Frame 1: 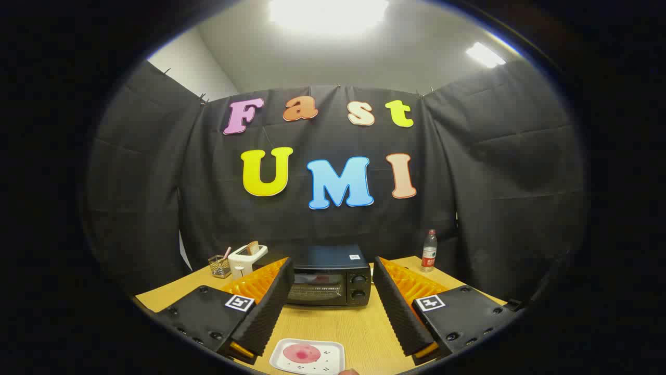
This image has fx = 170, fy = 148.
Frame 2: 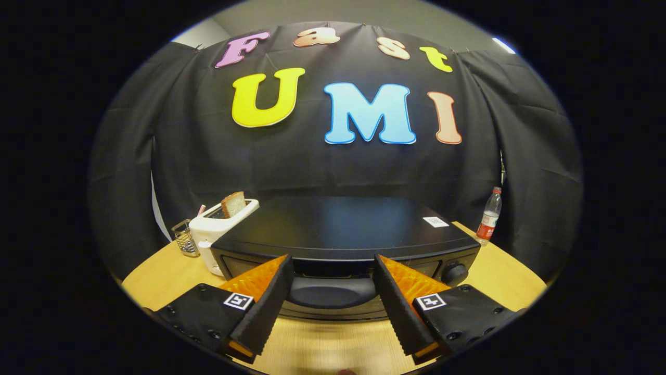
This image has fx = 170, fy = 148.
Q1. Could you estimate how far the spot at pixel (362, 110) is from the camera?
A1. Around 54.7 centimetres.

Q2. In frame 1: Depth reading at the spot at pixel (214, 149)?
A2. Somewhere near 82.6 centimetres.

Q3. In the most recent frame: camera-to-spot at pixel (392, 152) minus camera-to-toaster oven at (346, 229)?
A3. The spot at pixel (392, 152) sits 38.1 centimetres further back.

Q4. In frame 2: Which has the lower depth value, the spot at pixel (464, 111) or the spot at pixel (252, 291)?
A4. The spot at pixel (252, 291) is closer to the camera.

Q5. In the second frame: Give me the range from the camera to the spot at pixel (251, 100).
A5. 49.5 centimetres.

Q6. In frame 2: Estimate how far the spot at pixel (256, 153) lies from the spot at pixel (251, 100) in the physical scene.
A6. My estimate is 25.8 centimetres.

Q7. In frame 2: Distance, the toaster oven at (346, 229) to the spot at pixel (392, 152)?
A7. I'd say 47.6 centimetres.

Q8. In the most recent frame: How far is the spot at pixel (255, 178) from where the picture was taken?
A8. Somewhere near 55.7 centimetres.

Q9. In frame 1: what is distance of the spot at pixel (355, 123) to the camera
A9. Looks like 96.9 centimetres.

